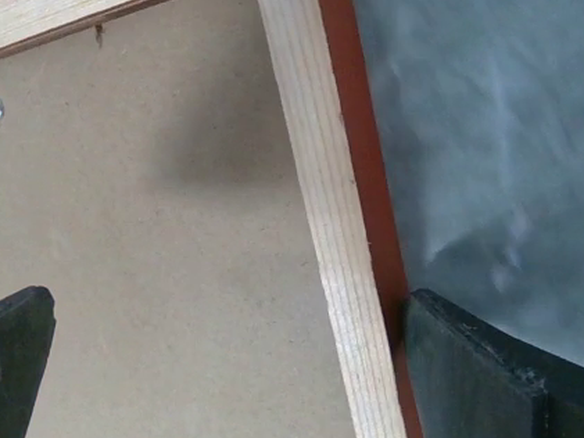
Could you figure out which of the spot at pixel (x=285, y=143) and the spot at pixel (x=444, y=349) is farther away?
the spot at pixel (x=285, y=143)
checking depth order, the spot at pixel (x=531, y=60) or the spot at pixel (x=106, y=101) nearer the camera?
the spot at pixel (x=531, y=60)
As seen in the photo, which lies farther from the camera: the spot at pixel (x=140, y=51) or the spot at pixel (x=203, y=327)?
the spot at pixel (x=203, y=327)
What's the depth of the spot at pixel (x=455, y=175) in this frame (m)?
0.14 meters
